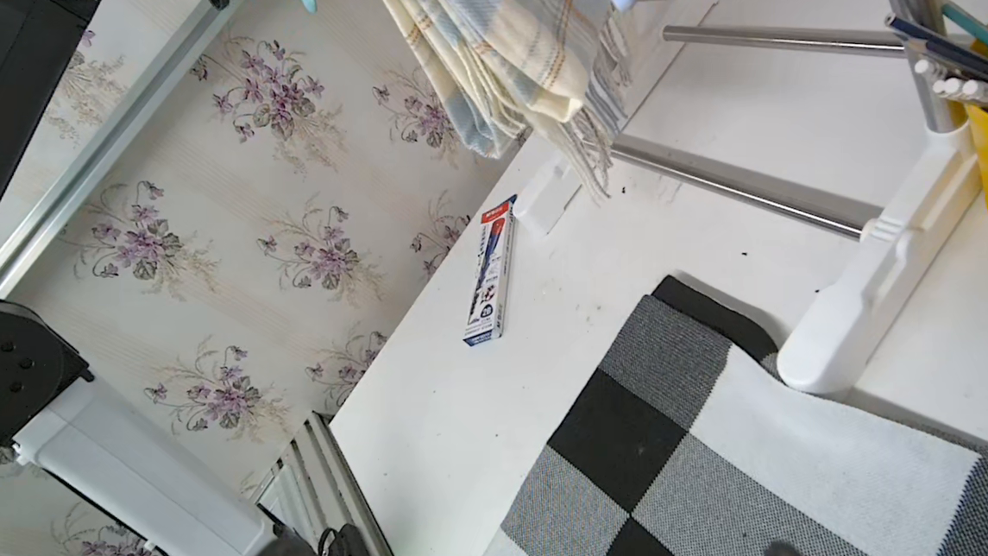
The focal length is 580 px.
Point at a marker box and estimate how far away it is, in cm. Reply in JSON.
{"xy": [485, 327], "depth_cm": 65.1}
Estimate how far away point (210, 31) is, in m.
0.614
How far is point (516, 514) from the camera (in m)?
0.502
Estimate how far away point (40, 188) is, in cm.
60.0
